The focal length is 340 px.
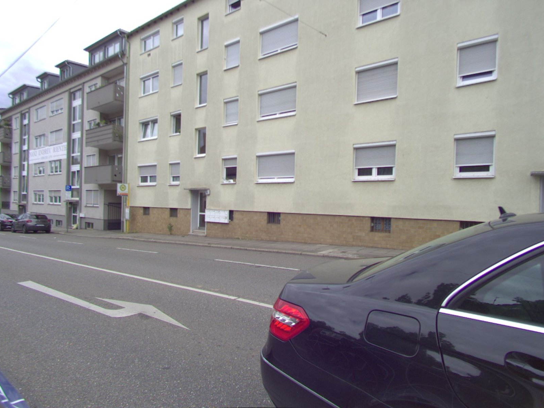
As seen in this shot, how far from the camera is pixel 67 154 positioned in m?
29.1

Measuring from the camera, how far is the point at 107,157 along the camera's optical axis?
26.4 m

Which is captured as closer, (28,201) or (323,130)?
(323,130)

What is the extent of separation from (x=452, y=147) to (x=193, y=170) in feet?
42.1

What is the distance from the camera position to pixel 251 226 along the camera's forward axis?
16353 mm

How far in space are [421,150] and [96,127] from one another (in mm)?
22028

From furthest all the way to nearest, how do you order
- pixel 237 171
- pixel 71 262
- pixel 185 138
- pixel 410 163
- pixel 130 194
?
1. pixel 130 194
2. pixel 185 138
3. pixel 237 171
4. pixel 410 163
5. pixel 71 262

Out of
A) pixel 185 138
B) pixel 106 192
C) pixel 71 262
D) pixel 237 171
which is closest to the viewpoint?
pixel 71 262

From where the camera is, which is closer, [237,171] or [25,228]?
[237,171]

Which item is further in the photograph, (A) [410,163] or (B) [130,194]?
(B) [130,194]

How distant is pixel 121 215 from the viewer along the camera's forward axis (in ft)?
86.9

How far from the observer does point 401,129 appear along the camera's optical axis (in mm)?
12221

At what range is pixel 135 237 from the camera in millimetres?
19663

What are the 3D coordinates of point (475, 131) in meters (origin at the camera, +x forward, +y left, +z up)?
(10.89, -6.37, 2.21)

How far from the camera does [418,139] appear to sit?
1191 centimetres

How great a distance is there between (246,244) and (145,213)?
1019 centimetres

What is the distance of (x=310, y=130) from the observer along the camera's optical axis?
14.4m

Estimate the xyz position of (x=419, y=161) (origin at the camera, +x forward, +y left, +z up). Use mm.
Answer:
(11871, -5042, 1413)

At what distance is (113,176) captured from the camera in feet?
75.4

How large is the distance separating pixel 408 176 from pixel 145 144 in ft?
54.6

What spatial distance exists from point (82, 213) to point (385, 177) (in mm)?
24648

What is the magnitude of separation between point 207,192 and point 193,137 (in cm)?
341

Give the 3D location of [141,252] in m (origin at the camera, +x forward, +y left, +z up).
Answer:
(12.42, 4.85, -1.74)
